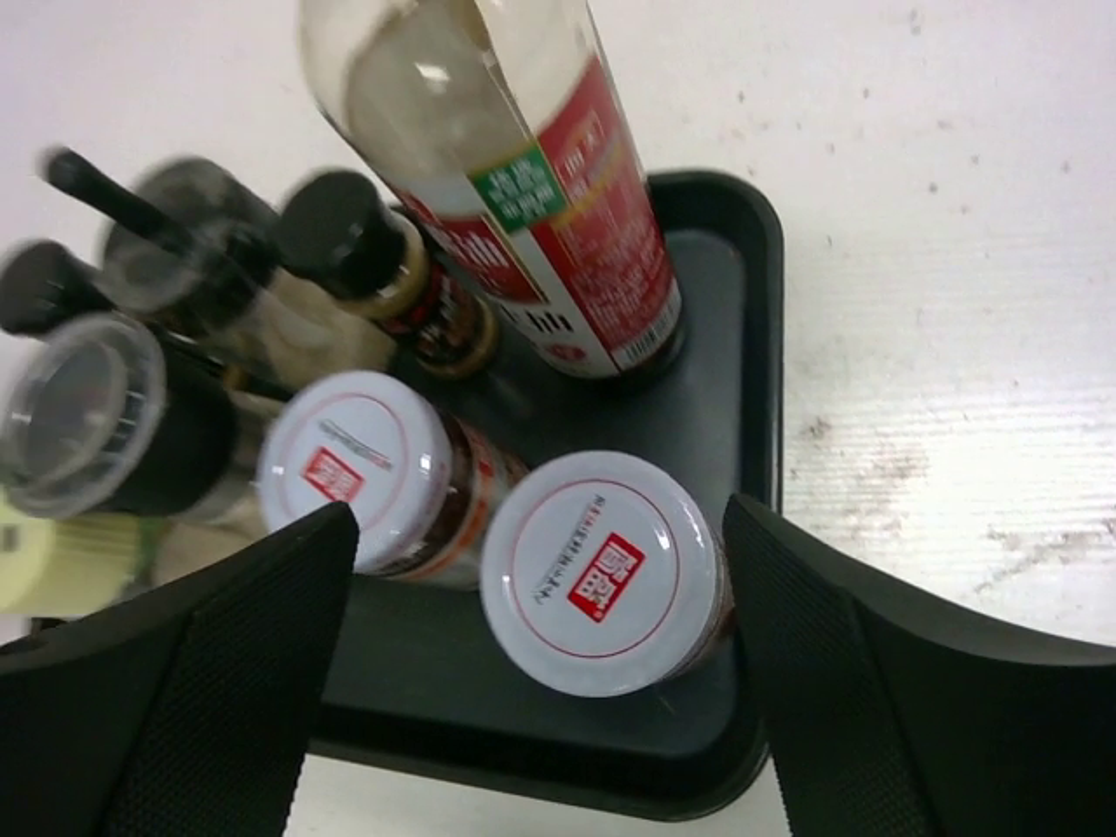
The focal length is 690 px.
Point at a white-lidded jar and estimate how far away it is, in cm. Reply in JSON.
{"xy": [605, 593], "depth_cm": 17.1}
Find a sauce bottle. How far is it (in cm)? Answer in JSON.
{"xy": [478, 103], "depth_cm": 13.7}
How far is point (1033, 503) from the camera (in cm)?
23.0
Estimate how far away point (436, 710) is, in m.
0.27
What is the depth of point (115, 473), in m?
0.19
